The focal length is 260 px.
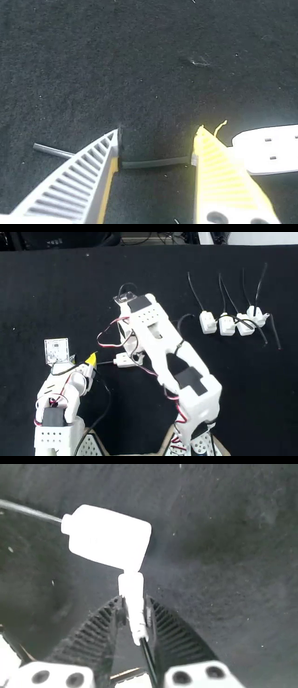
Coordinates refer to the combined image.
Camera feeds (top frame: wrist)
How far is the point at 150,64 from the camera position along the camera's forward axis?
0.681 ft

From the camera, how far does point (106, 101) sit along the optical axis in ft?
0.622

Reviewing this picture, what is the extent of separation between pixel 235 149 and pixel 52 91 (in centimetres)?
13.4

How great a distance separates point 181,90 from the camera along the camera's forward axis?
0.201 m

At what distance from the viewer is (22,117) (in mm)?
179

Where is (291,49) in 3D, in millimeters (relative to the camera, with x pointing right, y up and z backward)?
(128, 57, -232)

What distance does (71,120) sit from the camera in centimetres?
18.1

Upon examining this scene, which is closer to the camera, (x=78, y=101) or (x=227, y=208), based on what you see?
(x=227, y=208)

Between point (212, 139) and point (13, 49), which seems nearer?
point (212, 139)

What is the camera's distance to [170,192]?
0.169m

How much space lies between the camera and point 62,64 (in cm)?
19.8

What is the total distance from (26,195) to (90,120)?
60 millimetres

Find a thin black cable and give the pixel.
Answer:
[153, 164]

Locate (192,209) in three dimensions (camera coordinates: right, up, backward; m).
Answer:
(0.027, -0.061, -0.166)

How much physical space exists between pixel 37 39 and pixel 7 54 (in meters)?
0.025

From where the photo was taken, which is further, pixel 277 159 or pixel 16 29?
pixel 16 29

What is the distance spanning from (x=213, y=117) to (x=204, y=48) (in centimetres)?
6.5

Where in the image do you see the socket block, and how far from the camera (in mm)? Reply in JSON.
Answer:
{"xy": [272, 149], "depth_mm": 170}

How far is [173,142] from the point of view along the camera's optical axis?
0.599 ft
